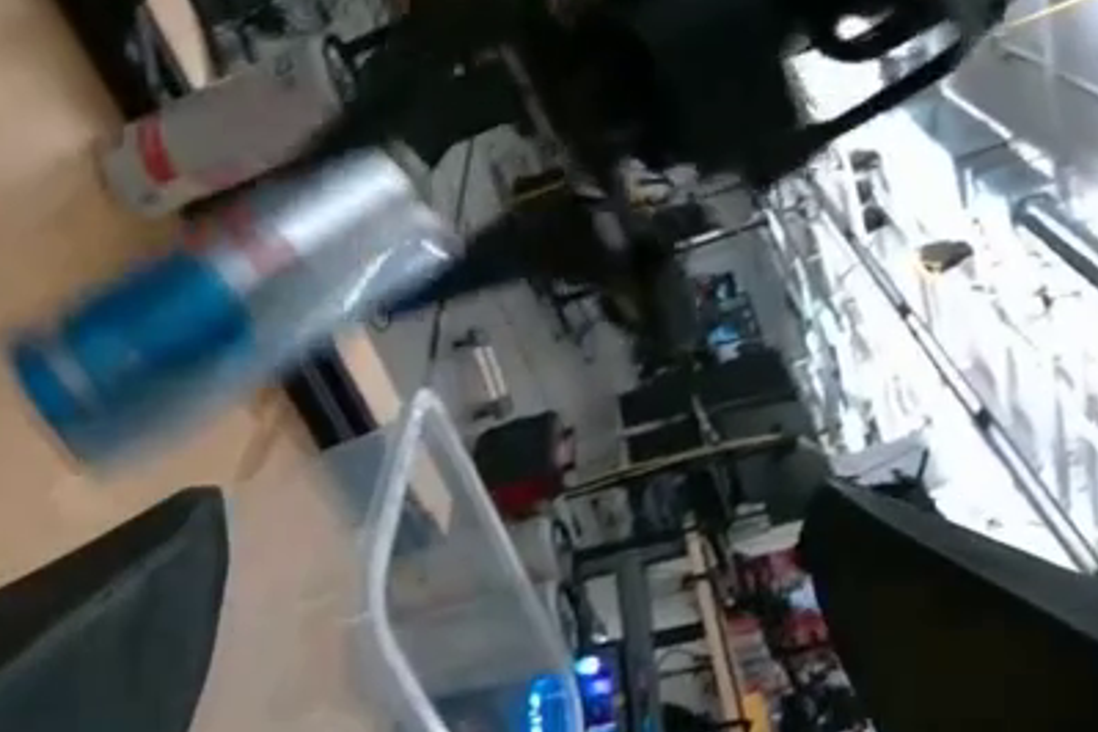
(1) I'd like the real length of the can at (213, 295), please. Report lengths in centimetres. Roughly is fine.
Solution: about 13 cm
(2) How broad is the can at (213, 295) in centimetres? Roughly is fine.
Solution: about 5 cm
